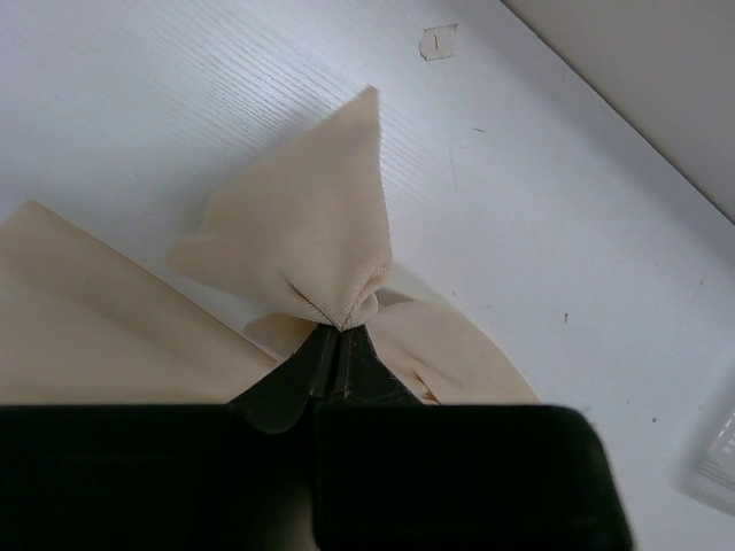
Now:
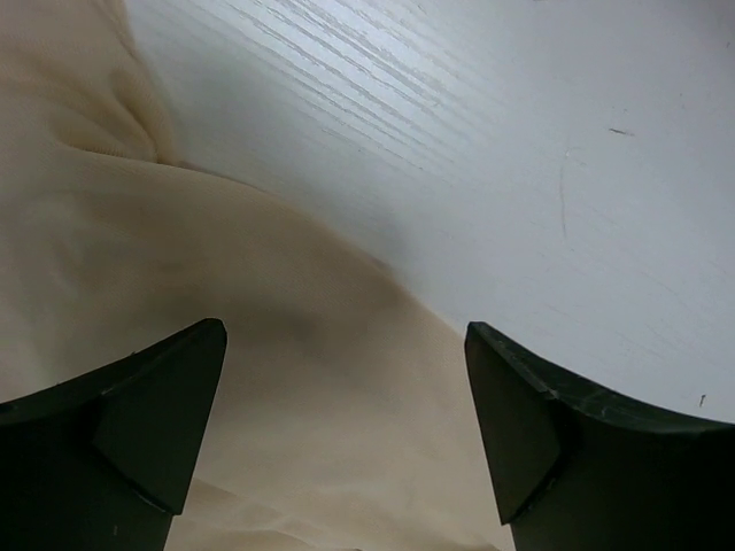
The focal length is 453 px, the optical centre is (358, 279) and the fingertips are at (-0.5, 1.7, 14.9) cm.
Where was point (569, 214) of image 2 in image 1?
[456, 175]
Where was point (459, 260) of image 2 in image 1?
[395, 201]
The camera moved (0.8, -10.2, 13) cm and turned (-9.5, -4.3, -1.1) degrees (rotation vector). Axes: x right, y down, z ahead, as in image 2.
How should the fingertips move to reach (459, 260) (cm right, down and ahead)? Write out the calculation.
Match in image 1: (395, 201)
Lens distortion: small
Without the rotation = (395, 201) rotated by (9.5, 4.3, 1.1) degrees = (434, 121)
Shift in y = 121 − 260 = -139 px
Pixels from centre = 121 − 279 = -158 px
Depth = (focal length × move down − pixels from centre × move ahead) / shift = (453 × (-10.2) − (-158) × 13) / (-139) = (-4620.6 − (-2054)) / (-139) = -2566.6 / (-139) = 18.5 cm
Right of the camera = (x − centre x) × depth / focal length = (459 − 358) × 18.5 / 453 = 4.1 cm
Down from the camera = (y − centre y) × depth / focal length = (260 − 279) × 18.5 / 453 = -0.8 cm
From the fingertips = (right, down, depth) − fingertips = (4.1, -0.8, 18.5) − (-0.5, 1.7, 14.9) = (4.6, -2.5, 3.6) cm
Between the fingers? no
